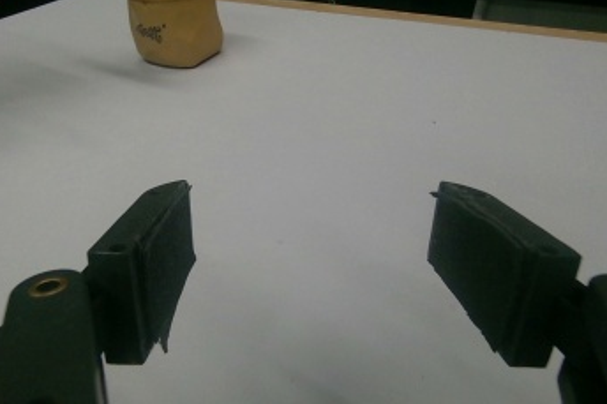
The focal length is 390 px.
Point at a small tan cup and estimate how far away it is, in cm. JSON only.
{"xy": [173, 16], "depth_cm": 31.8}
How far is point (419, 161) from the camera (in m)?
0.221
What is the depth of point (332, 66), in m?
0.329
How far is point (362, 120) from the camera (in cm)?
25.9
